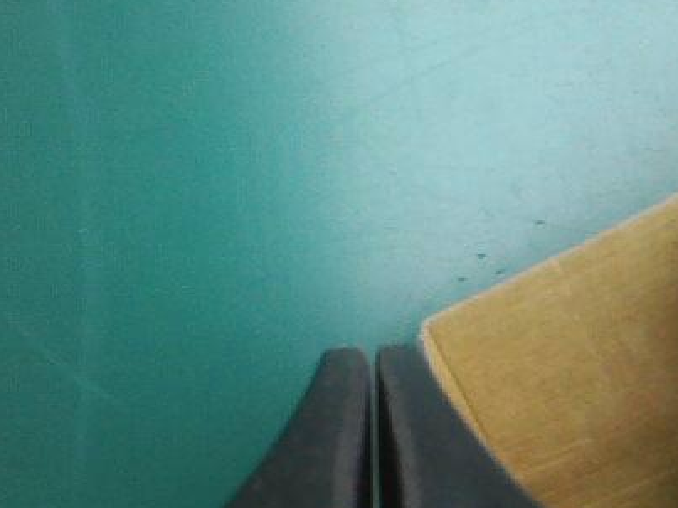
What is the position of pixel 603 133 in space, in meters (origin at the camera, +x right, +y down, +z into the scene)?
(0.120, -0.055, 0.372)

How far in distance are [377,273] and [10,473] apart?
6.73 inches

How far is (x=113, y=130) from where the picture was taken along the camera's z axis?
0.381m

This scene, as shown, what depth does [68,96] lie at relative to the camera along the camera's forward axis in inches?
15.13

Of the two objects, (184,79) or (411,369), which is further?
(184,79)

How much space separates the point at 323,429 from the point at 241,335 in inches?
10.76

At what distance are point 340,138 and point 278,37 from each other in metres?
0.058

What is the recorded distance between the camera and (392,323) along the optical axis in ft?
1.187

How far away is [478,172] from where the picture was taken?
37.1 centimetres

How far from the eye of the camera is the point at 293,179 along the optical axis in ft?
1.229

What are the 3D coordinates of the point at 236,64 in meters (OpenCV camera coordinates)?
(-0.048, -0.089, 0.385)

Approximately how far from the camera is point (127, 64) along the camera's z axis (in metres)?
0.387

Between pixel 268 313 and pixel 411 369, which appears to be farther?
pixel 268 313

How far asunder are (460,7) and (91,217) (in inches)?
7.67

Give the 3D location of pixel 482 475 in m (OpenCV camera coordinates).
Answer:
(0.014, 0.022, 0.084)

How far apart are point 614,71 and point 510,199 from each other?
0.079 meters

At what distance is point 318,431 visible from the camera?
9.4 centimetres

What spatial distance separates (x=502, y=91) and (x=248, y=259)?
0.456 ft

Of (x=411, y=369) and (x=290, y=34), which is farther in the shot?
(x=290, y=34)

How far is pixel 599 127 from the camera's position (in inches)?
14.67

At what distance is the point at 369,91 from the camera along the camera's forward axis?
37.9cm
